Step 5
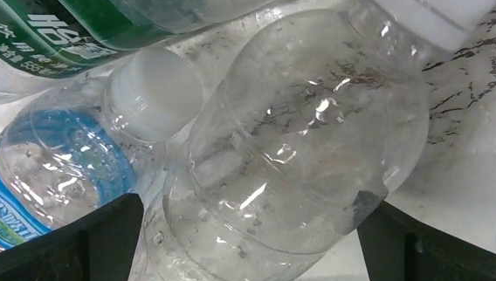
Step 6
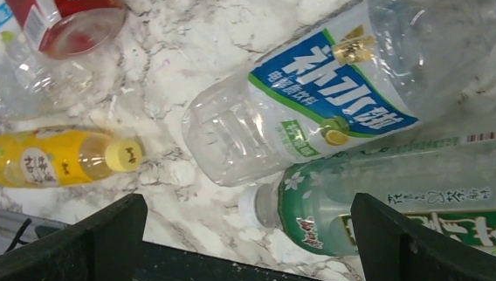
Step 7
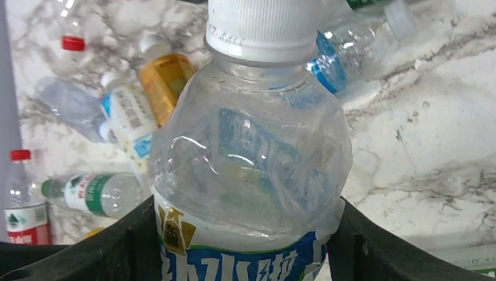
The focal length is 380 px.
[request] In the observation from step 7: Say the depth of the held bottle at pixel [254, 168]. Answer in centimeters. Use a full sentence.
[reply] Measured from the camera, the held bottle at pixel [254, 168] is 10.4 cm away.
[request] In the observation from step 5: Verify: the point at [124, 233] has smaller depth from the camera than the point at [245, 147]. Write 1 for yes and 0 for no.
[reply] 0
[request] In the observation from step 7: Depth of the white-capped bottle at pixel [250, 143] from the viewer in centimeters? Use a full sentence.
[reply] The distance from the camera to the white-capped bottle at pixel [250, 143] comes out to 10.4 cm.
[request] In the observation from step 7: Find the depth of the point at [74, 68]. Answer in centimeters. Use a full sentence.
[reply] The point at [74, 68] sits 63.4 cm from the camera.
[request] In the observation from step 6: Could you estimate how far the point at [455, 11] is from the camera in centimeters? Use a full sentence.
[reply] The estimated depth of the point at [455, 11] from the camera is 14.9 cm.
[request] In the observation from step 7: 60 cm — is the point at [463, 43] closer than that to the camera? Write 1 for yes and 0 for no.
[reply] 1
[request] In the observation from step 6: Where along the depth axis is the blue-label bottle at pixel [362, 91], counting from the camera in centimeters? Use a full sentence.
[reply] The scene depth at the blue-label bottle at pixel [362, 91] is 16.2 cm.
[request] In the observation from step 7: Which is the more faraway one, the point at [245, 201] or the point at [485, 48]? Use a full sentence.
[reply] Of the point at [245, 201] and the point at [485, 48], the more distant from the viewpoint is the point at [485, 48].
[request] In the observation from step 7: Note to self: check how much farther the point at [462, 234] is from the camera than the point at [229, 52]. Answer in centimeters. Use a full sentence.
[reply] The distance from the camera to the point at [462, 234] minus the distance to the point at [229, 52] comes out to 21.2 cm.
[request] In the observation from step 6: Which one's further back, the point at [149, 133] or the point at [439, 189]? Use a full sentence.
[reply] Looking at the point at [149, 133] and the point at [439, 189], the one further back is the point at [149, 133].
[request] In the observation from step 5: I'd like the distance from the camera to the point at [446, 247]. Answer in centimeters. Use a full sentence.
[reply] The estimated depth of the point at [446, 247] from the camera is 8.6 cm.
